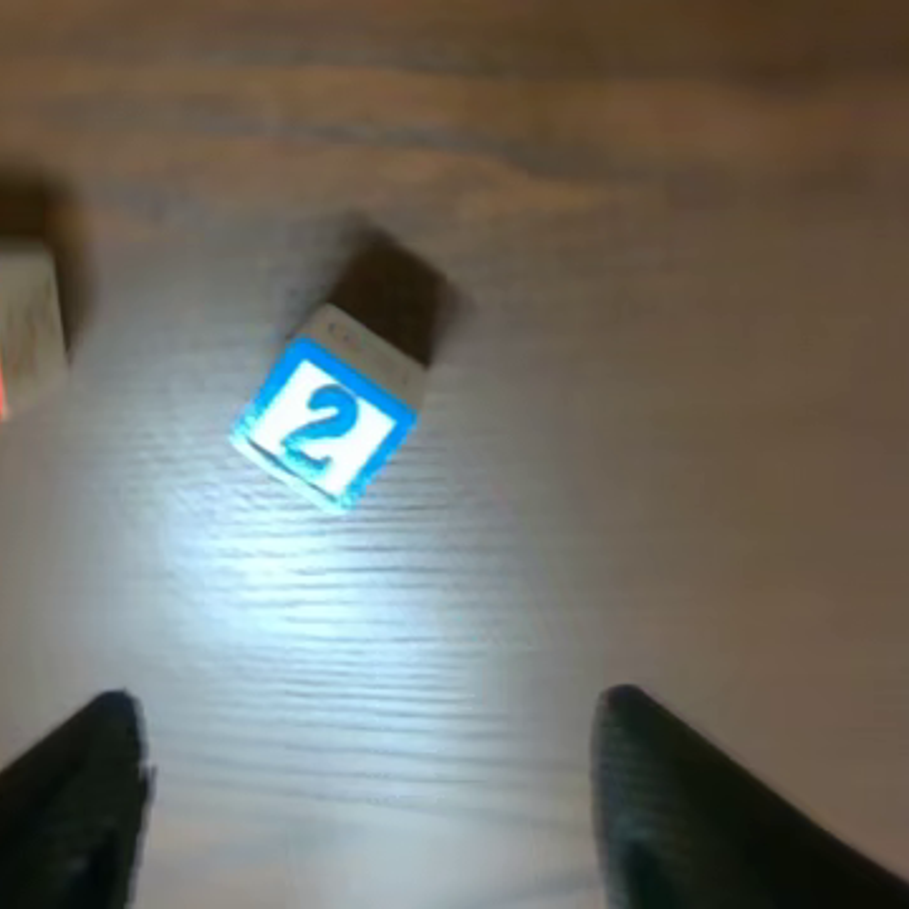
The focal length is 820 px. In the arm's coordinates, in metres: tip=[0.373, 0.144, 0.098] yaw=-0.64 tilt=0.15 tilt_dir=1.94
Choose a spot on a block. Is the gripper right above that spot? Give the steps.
Block: pixel (329, 417)
Where the gripper would land: (418, 442)
Offset right in the image ≈ -0.016 m
Offset up in the image ≈ 0.015 m
Image right, in the arm's axes = (cos(yaw), sin(yaw)) = (cos(-0.64), sin(-0.64)) = (0.802, -0.597)
Image up, in the arm's axes = (-sin(yaw), cos(yaw)) = (0.597, 0.802)
Move = offset right × image right + offset up × image up = -0.016 × (0.802, -0.597) + 0.015 × (0.597, 0.802) = (-0.004, 0.022) m
Goal = tip + move = (0.373, 0.144) + (-0.004, 0.022) = (0.369, 0.166) m
Length of the move = √((-0.004)² + 0.022²) = 0.022 m
Lined up (within 0.02 m)? 0.022 ≥ 0.02, so no
